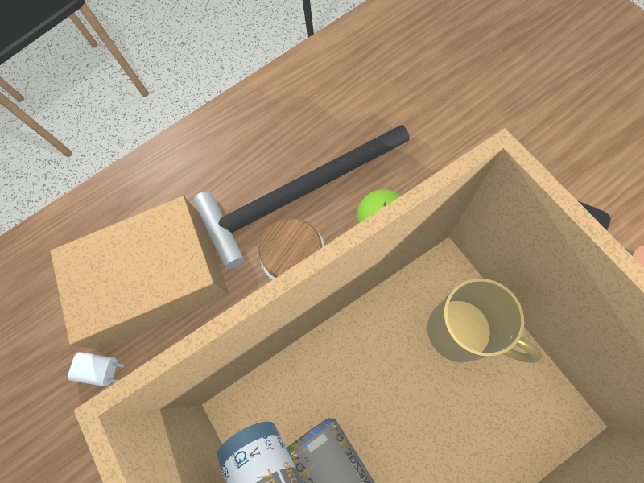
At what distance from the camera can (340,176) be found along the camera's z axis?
1.926 ft

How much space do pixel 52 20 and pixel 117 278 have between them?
119.8cm

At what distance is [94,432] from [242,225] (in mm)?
315

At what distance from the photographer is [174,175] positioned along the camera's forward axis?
617 millimetres

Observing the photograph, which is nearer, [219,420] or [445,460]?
[445,460]

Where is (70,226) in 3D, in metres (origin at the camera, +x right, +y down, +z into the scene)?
(-0.358, -0.021, 0.603)

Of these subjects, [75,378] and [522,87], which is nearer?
[75,378]

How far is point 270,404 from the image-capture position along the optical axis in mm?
502

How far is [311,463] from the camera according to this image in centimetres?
41.6

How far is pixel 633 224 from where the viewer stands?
542 mm

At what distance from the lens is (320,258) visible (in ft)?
1.079

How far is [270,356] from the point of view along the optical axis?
1.663ft

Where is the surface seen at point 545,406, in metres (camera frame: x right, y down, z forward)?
(0.253, 0.186, 0.479)

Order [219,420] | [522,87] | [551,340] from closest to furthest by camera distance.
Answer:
[551,340] → [219,420] → [522,87]

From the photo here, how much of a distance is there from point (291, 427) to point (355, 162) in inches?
13.57

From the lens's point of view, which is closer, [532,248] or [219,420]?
[532,248]

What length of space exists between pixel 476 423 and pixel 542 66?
51.4 centimetres

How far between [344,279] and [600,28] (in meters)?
0.593

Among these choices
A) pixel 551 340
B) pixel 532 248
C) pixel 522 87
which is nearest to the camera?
pixel 532 248

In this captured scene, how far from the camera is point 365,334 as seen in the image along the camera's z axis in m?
0.520

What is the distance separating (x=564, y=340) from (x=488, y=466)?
16.2cm

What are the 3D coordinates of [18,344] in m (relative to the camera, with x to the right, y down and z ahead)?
(-0.395, 0.135, 0.552)

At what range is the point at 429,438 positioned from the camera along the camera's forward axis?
0.477 m
